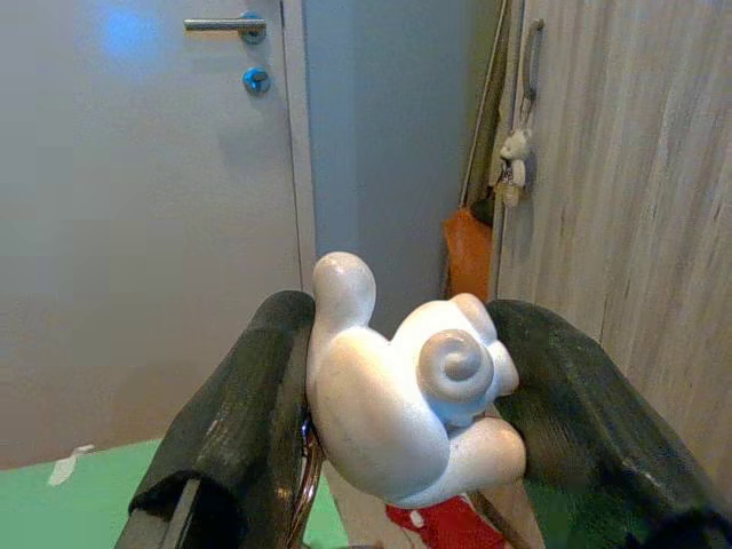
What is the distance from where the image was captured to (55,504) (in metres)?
0.43

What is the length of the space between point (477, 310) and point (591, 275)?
1.992 ft

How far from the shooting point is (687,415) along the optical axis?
543 mm

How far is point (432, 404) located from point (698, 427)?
61.1 cm

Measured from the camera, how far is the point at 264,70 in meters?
0.82

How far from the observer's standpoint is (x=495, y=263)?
2.606 feet

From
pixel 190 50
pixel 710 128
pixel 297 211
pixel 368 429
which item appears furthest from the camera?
pixel 297 211

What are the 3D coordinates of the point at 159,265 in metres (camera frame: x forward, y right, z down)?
(0.852, -0.380, -0.018)

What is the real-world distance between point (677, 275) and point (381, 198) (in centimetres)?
58.3

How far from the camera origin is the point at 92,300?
0.82m

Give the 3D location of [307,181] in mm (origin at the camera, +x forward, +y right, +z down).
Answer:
(909, -119, -183)

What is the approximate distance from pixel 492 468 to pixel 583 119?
62.1 centimetres

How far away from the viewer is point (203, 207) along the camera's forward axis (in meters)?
0.85

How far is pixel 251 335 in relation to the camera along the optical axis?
7.6 cm

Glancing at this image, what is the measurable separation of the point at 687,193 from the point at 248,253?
27.91 inches

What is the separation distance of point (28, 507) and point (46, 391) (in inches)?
19.27

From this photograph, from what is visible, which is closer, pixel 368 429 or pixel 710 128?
pixel 368 429

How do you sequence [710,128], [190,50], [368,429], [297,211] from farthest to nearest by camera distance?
[297,211] → [190,50] → [710,128] → [368,429]

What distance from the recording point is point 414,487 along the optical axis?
7.3 cm

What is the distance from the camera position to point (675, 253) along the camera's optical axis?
518 mm

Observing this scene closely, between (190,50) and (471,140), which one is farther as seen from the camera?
(471,140)

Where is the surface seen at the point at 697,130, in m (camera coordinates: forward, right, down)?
(0.475, 0.337, -0.149)

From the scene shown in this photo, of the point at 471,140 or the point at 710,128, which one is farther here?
the point at 471,140
